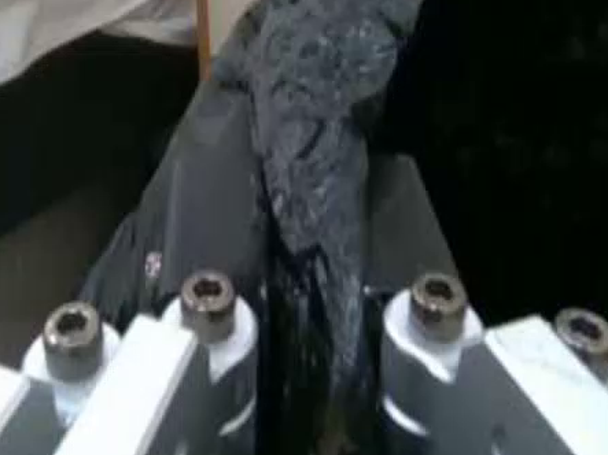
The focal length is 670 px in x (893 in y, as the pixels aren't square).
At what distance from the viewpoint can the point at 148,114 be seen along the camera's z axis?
716 mm

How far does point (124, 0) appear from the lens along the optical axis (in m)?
0.541

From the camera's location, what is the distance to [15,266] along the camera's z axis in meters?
0.626

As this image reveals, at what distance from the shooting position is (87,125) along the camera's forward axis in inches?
24.88

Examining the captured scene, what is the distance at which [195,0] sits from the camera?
26.87 inches

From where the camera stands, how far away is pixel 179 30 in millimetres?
675

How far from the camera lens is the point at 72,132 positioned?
61.3 cm
